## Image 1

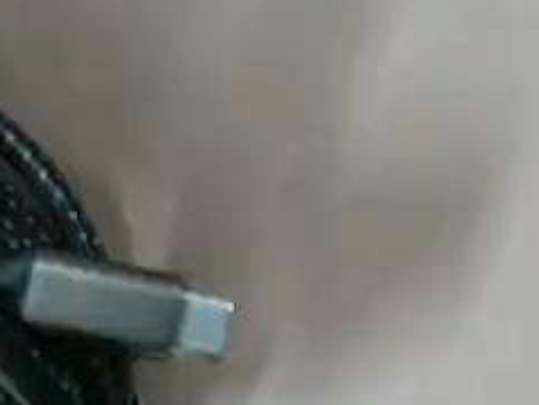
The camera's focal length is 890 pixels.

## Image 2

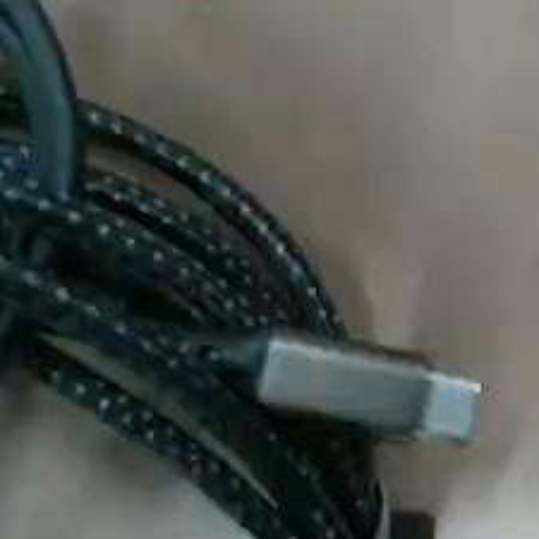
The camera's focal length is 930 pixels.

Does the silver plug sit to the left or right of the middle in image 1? left
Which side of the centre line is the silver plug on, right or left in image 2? right
